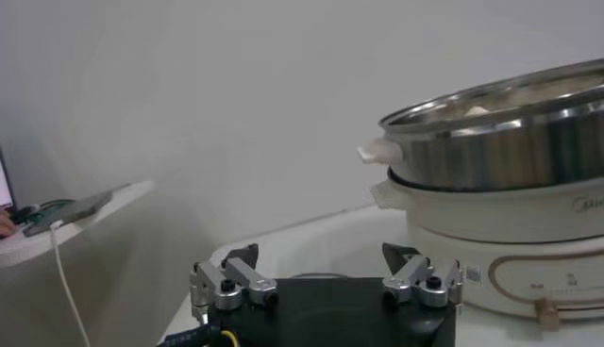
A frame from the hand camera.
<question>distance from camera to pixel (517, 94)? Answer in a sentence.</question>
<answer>The z-distance from the camera to pixel (517, 94) is 44.5 cm.</answer>
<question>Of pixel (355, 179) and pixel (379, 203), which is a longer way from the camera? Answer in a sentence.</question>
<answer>Depth comparison of pixel (355, 179) and pixel (379, 203): the farther is pixel (355, 179).</answer>
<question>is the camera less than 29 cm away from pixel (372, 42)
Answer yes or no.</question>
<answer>No.</answer>
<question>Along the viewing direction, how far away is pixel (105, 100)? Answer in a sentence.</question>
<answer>In this image, the depth of pixel (105, 100) is roughly 67.4 cm.</answer>
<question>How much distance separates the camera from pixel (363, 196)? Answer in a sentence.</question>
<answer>From the viewpoint of this photo, pixel (363, 196) is 73.5 cm away.</answer>
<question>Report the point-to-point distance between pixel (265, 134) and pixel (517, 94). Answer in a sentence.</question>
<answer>From pixel (265, 134) to pixel (517, 94) it is 47.0 cm.</answer>
